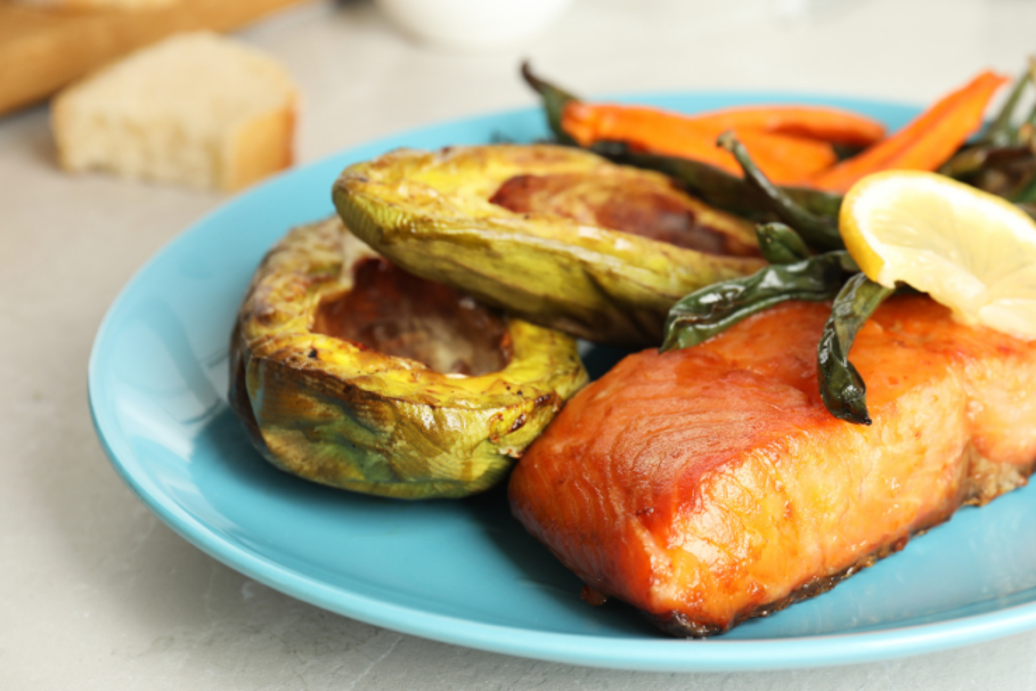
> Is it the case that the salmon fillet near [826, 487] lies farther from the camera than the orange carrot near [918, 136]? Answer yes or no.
no
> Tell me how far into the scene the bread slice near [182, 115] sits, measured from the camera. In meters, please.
roughly 0.543 m
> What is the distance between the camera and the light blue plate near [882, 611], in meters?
roughly 0.359 m
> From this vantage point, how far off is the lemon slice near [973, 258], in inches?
roughly 15.4 in
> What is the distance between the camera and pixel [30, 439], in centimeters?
roughly 43.4 cm
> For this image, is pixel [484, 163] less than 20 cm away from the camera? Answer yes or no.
no
